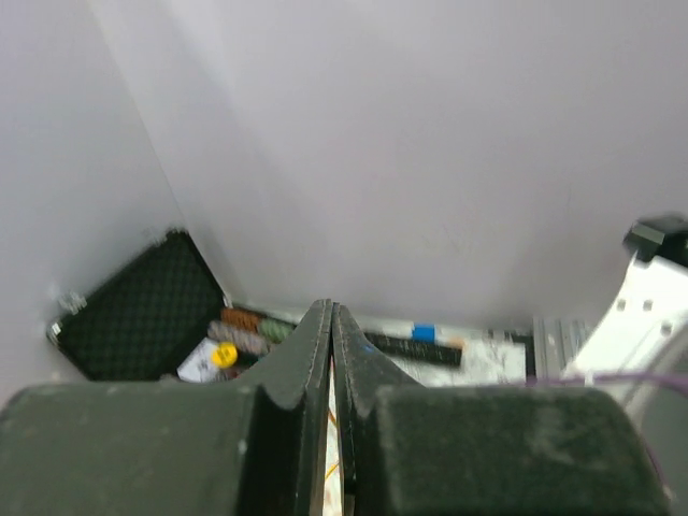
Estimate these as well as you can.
**Question:** How far is point (x=43, y=312) from where the picture was taken?
Options: 12.7 cm | 64.5 cm | 21.8 cm | 37.5 cm
**Answer:** 64.5 cm

**Question:** How far is point (x=19, y=110) from where the picture was taken?
Options: 58.9 cm | 113.6 cm | 30.6 cm | 218.9 cm
**Answer:** 58.9 cm

**Question:** How far is point (x=549, y=350) from where the picture was taken?
Options: 19.6 cm | 147.4 cm | 38.4 cm | 75.2 cm
**Answer:** 75.2 cm

**Question:** How far is point (x=487, y=233) from where the picture was taken?
Options: 121.6 cm | 69.5 cm
**Answer:** 69.5 cm

**Question:** How far is point (x=304, y=355) from where the picture was taken?
Options: 9.3 cm | 14.6 cm
**Answer:** 9.3 cm

